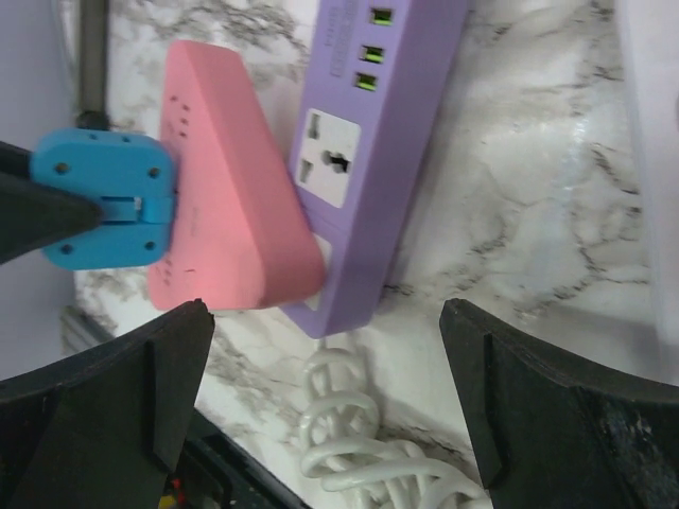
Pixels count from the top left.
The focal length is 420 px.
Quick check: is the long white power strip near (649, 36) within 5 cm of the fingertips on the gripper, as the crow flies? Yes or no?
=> No
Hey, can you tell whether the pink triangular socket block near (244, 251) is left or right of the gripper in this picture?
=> Left
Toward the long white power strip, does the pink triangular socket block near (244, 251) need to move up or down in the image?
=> Up
